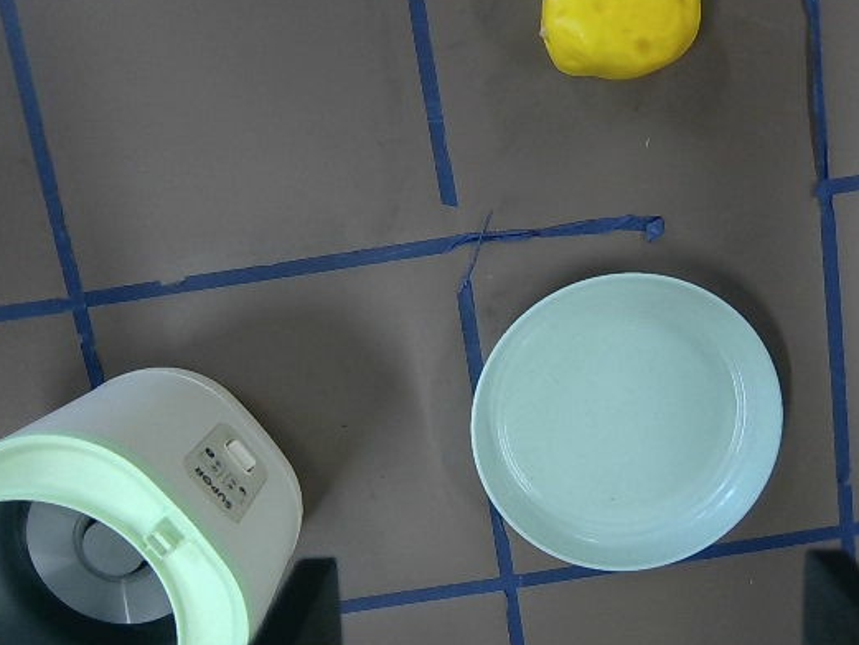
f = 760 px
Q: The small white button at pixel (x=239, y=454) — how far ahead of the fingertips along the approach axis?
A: 26.0cm forward.
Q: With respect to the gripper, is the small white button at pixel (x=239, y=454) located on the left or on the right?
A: Left, judging by the image.
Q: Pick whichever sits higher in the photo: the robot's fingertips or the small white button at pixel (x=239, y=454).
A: The small white button at pixel (x=239, y=454) is higher in the photo.
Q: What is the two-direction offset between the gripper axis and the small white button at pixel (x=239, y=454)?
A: It's 16.3cm left and 5.5cm down.
